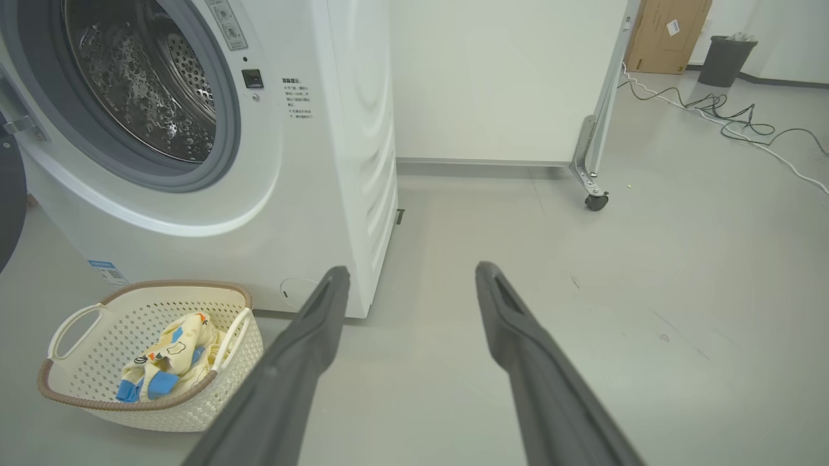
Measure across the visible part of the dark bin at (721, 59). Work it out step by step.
Actual size: about 22.6 cm
Edges: (707, 55), (742, 66)
Size in pixels = sqrt((742 - 707)^2 + (66 - 55)^2) = 37 px
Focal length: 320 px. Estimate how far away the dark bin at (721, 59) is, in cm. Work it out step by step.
Depth = focal length * actual size / size in pixels = 320 * 22.6 / 37 = 195.5 cm
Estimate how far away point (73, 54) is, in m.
0.449
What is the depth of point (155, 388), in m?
0.450
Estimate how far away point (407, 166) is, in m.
1.204
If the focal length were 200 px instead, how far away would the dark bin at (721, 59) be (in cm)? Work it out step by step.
Depth = focal length * actual size / size in pixels = 200 * 22.6 / 37 = 122.2 cm
